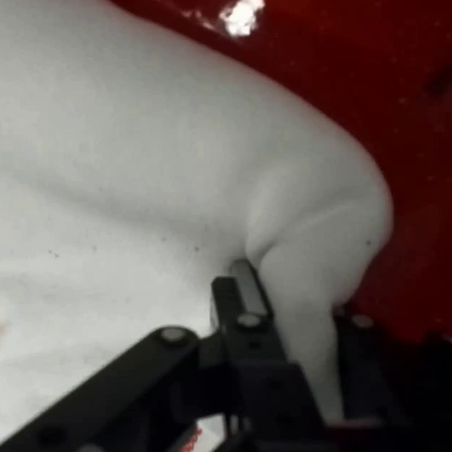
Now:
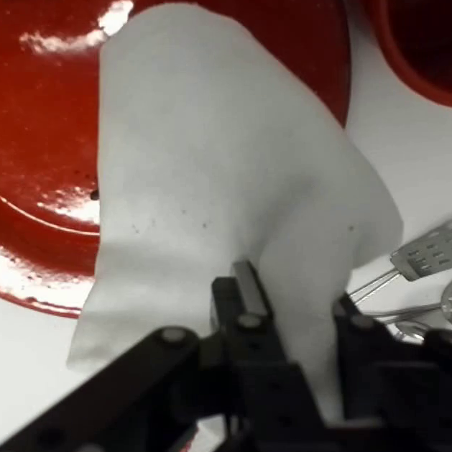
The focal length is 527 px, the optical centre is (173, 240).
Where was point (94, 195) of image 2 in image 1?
hidden
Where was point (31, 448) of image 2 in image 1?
on the gripper
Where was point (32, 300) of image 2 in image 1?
hidden
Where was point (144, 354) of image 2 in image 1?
on the gripper
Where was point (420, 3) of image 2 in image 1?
out of view
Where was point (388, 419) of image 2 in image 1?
on the gripper
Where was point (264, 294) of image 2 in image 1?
on the gripper
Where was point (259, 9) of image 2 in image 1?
out of view
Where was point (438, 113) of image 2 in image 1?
out of view
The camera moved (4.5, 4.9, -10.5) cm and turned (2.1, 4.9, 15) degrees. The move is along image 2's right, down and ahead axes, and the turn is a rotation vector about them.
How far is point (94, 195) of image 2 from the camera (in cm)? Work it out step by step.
In image 1: hidden, so can't triangulate
Depth ≈ 30.9 cm
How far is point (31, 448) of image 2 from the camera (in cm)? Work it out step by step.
In image 1: it moves with the camera, so can't triangulate
Depth ≈ 8.6 cm
